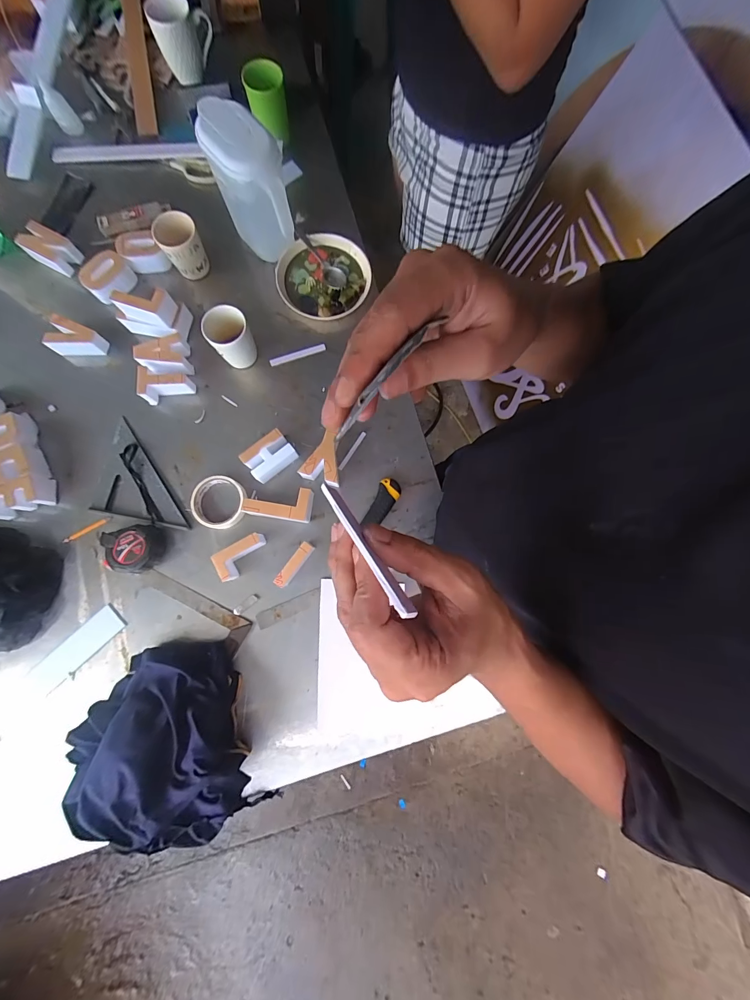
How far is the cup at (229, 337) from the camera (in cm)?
63.8
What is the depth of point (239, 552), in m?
0.584
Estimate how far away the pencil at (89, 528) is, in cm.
62.3
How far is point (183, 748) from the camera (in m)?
0.487
